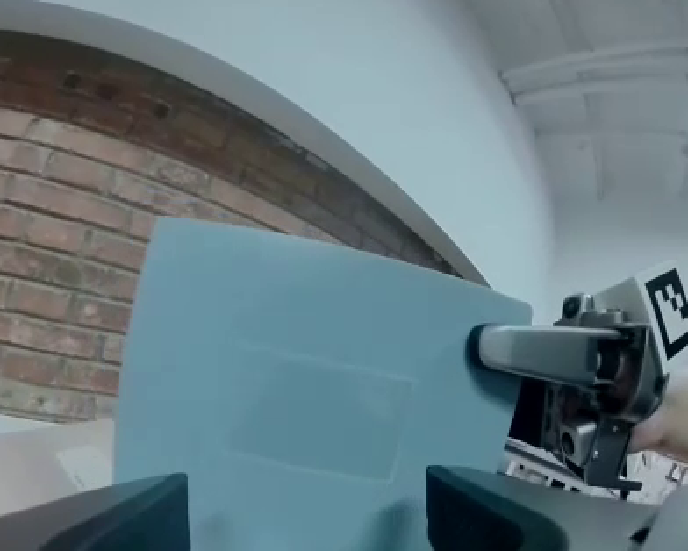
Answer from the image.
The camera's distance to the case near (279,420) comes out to 4.5in.
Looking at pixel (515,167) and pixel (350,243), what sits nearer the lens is pixel (350,243).
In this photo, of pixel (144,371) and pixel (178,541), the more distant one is pixel (144,371).
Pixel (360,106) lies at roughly 23.0in from the camera.
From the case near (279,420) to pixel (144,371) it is 3.1in.
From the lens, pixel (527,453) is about 39.1in away.
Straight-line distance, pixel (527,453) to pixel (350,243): 51.7in.
